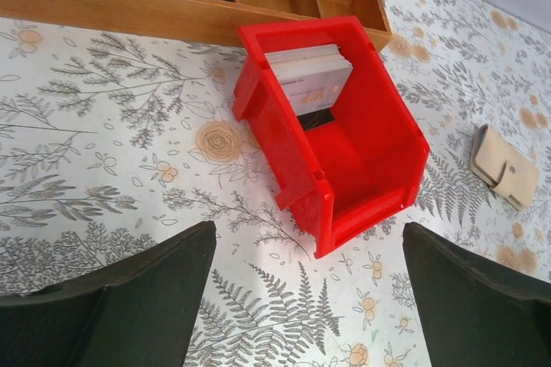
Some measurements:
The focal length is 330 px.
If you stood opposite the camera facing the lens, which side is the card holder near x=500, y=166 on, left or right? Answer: left
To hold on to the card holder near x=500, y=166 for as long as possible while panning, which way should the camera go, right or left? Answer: right
